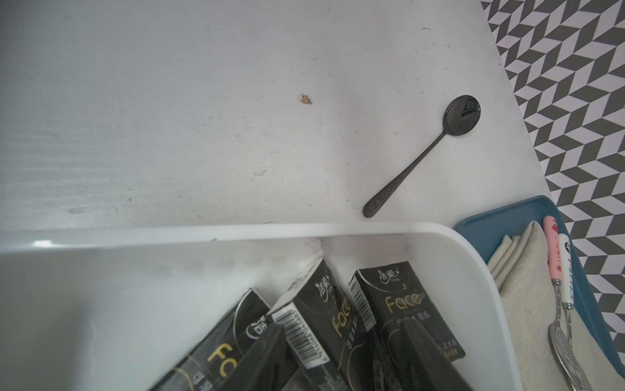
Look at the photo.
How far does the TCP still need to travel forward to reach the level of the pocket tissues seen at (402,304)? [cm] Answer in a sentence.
Depth-wise, along the approach, the pocket tissues seen at (402,304) lies in front of the fingers by 2.0 centimetres.
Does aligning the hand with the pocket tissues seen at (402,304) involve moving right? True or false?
true
